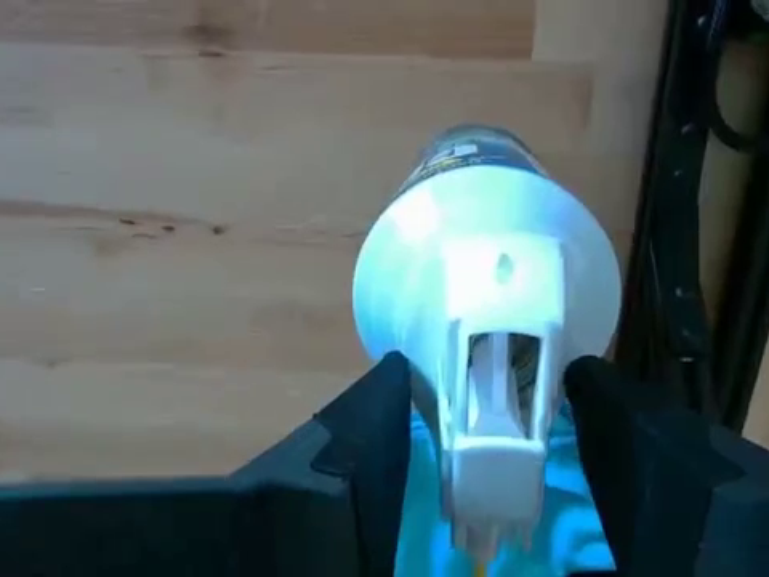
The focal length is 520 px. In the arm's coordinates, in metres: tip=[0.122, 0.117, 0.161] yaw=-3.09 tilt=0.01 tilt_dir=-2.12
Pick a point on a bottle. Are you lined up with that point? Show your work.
Bottle: pixel (484, 289)
Spot straight below the gripper: (505, 378)
Gap right in the picture: about -0.006 m
Gap up in the picture: about 0.026 m
Picture right, in the arm's axes = (cos(yaw), sin(yaw)) = (cos(-3.09), sin(-3.09)) = (-0.999, -0.052)
Picture up, in the arm's axes = (-sin(yaw), cos(yaw)) = (0.052, -0.999)
Move = gap right * picture right + gap up * picture up = -0.006 * (-0.999, -0.052) + 0.026 * (0.052, -0.999) = (0.007, -0.026) m
Goal = tip + move = (0.122, 0.117) + (0.007, -0.026) = (0.129, 0.091) m
Length of the move = sqrt(0.007^2 + (-0.026)^2) = 0.027 m
Lined up (within 0.02 m)? 0.027 >= 0.02, so no
